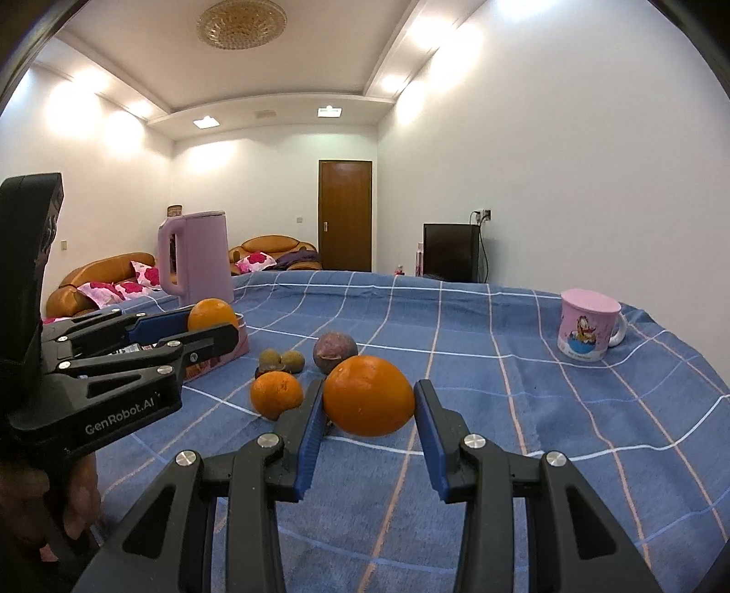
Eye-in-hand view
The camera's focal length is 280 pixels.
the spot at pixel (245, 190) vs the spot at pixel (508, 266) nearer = spot at pixel (508, 266)
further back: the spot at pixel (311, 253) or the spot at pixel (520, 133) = spot at pixel (311, 253)
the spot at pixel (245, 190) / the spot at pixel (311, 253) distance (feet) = 5.5
